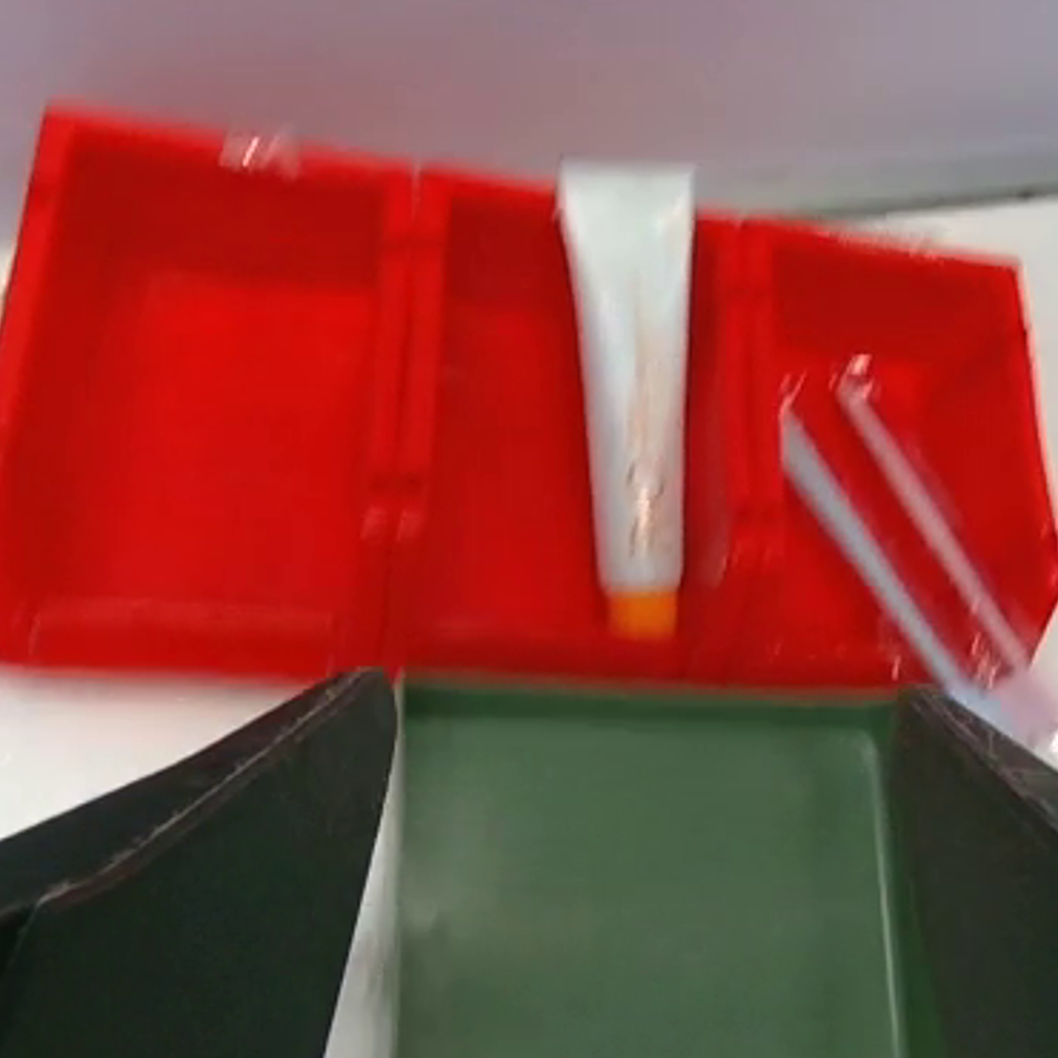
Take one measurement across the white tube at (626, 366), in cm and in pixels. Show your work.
True span ≈ 16.8 cm
Edge pixels: (626, 170), (626, 633)
Apparent span = 633 - 170 = 463 px
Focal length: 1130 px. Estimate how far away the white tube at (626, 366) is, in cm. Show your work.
Distance = focal length × true span / apparent span = 1130 × 16.8 / 463 = 41.0 cm
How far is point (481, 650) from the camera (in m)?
0.394
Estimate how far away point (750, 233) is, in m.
0.420
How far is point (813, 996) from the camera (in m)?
0.416
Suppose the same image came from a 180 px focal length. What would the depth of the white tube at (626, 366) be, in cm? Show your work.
Distance = focal length × true span / apparent span = 180 × 16.8 / 463 = 6.5 cm
